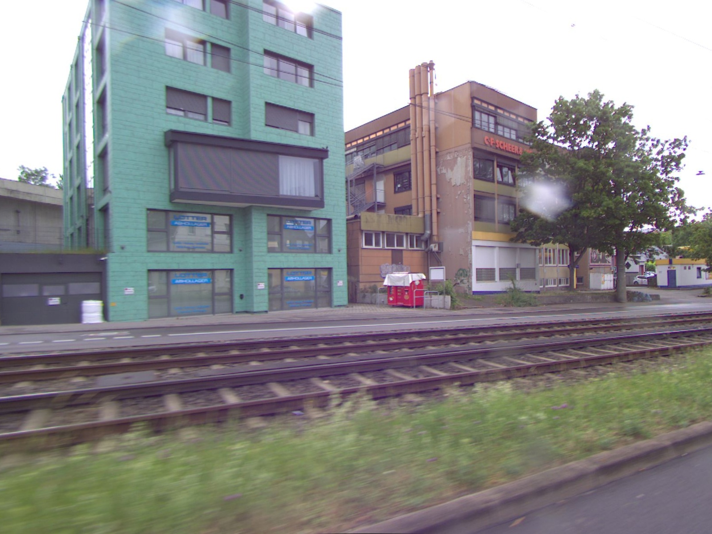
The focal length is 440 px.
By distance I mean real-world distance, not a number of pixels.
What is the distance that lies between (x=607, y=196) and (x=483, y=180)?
906 cm

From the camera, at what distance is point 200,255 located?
2370 cm

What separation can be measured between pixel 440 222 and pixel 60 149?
33.7 meters

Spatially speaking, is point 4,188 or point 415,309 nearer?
point 415,309

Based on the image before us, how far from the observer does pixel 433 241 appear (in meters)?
35.0

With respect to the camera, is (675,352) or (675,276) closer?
(675,352)

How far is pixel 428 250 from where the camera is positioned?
3627 cm

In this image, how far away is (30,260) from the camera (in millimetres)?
20009

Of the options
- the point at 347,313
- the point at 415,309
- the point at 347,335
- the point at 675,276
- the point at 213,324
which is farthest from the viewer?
the point at 675,276

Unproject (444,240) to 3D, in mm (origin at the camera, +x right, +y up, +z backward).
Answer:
(7131, 2007, -34993)

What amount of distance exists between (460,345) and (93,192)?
24069mm

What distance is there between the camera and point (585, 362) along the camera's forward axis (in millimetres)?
7403

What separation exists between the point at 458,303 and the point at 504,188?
15.2m

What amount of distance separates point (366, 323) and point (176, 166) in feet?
44.1

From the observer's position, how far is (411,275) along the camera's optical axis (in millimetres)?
26055

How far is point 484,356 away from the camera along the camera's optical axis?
825cm

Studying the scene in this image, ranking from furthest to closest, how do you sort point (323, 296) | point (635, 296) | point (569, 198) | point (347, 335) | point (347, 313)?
point (635, 296) > point (569, 198) > point (323, 296) > point (347, 313) > point (347, 335)

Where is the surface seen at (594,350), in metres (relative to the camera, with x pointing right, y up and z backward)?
(4.90, -1.66, -8.83)

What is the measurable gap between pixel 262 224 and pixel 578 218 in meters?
21.3

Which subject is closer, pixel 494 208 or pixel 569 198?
pixel 569 198

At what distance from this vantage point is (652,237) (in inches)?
1329

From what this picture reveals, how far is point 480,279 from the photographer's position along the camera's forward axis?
33.9 meters

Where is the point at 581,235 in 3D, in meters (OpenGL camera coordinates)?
(16.63, 2.22, -31.68)
